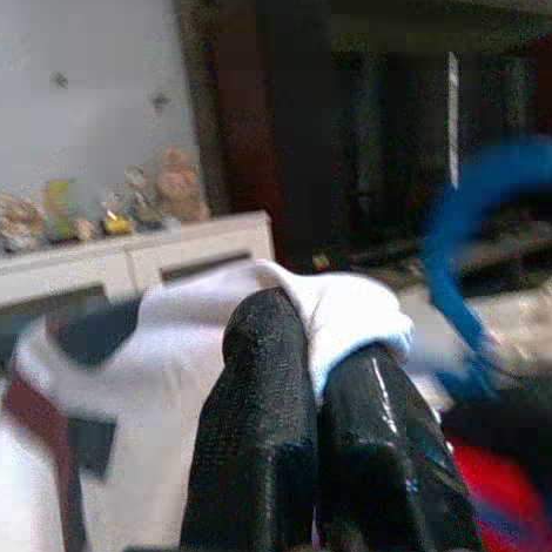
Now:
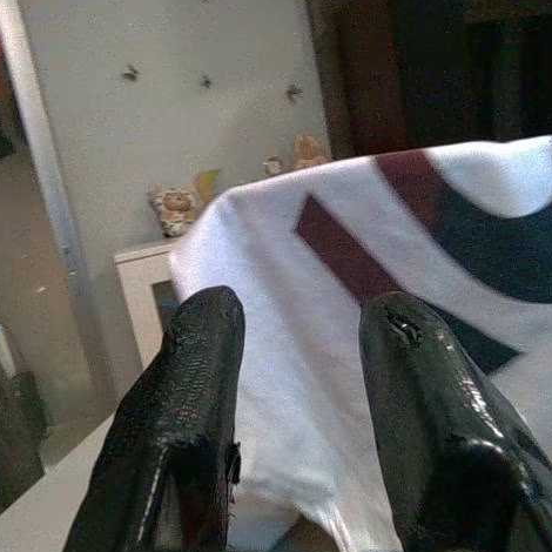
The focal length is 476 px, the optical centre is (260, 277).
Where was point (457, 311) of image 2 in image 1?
hidden
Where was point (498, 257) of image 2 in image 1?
hidden
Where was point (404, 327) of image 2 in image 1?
on the gripper
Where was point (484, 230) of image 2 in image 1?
hidden
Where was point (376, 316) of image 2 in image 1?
on the gripper
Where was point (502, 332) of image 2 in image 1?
hidden
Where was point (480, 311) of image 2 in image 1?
hidden
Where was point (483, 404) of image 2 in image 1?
on the gripper
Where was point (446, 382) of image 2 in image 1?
on the gripper
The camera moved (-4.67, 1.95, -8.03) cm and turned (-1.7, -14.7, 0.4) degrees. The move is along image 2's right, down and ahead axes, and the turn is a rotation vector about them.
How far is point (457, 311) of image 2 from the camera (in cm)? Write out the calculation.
In image 1: hidden, so can't triangulate
Depth by eye: about 20.6 cm
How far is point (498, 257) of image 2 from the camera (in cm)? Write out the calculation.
In image 1: hidden, so can't triangulate
Depth by eye: about 19.4 cm
